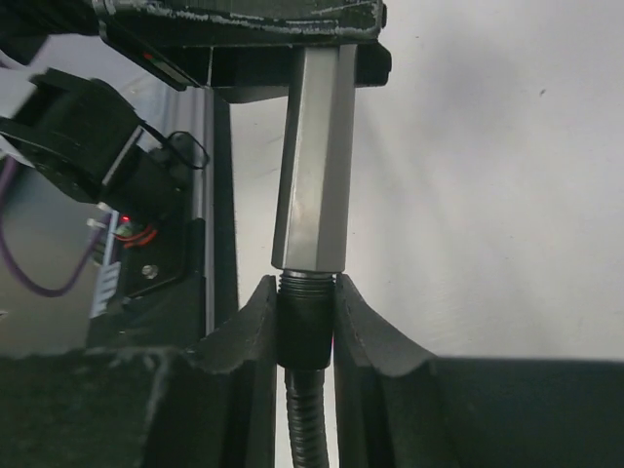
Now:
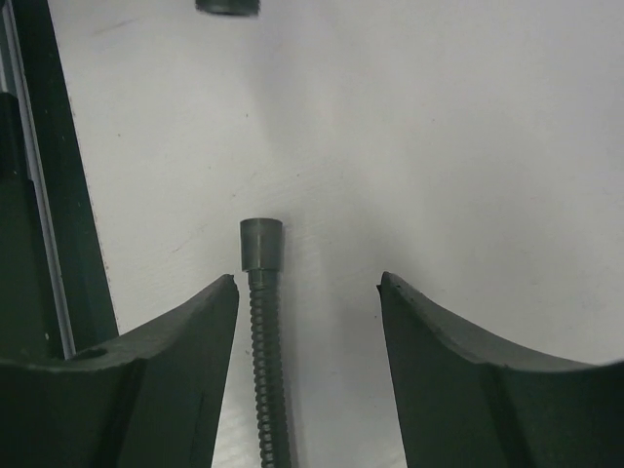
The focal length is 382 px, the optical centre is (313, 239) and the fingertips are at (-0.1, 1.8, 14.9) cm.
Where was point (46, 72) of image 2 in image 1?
[224, 203]
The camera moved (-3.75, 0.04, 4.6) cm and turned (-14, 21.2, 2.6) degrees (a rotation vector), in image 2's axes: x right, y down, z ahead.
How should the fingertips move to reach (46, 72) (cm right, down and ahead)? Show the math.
Same point in image 1: (224, 203)
Lens distortion: small, but there's too little parallax to triangulate reliably
Estimated depth ≈ 25.5 cm
Right of the camera ≈ -18.1 cm
Down from the camera ≈ -11.3 cm
From the fingertips = (right, down, depth) - fingertips = (-18.1, -11.3, 25.5) - (-0.1, 1.8, 14.9) = (-18.0, -13.1, 10.6) cm
Between the fingers? no
